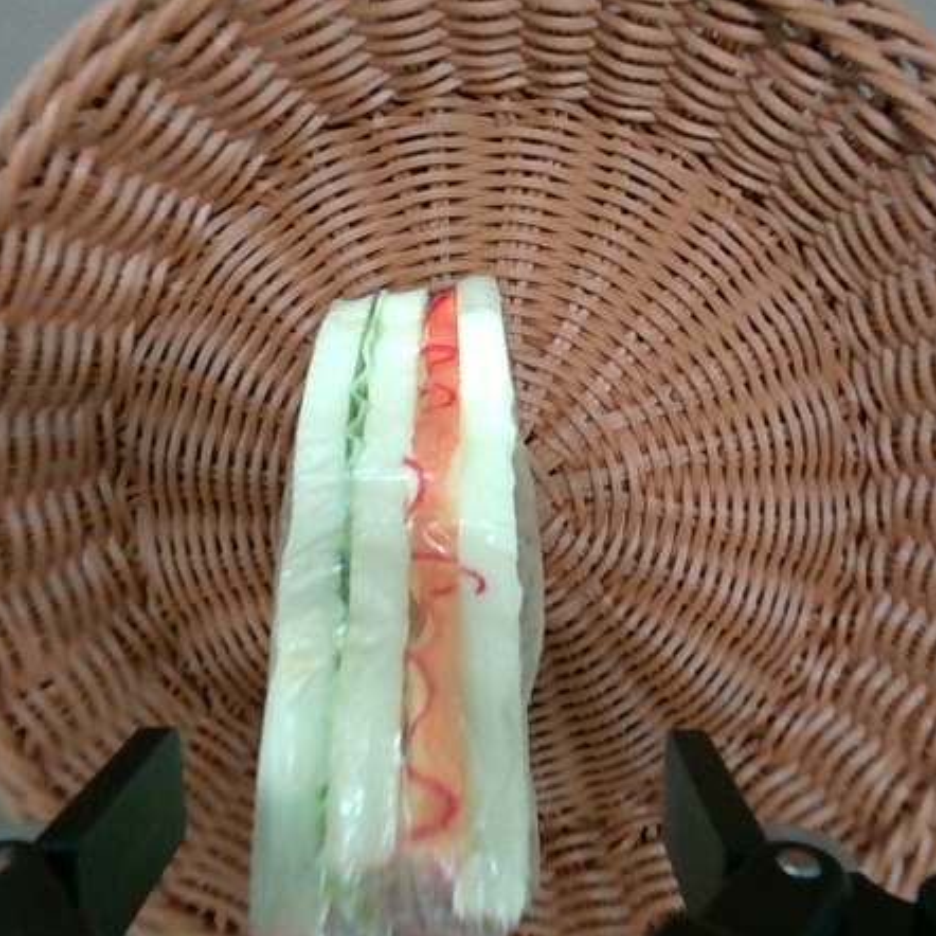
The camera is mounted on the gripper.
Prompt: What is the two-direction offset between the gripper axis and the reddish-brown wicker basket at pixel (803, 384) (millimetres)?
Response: Right by 101 mm, up by 67 mm.

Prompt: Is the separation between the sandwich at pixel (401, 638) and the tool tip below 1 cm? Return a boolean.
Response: False

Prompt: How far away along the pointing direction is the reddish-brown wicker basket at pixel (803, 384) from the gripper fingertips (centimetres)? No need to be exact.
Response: 8 cm.

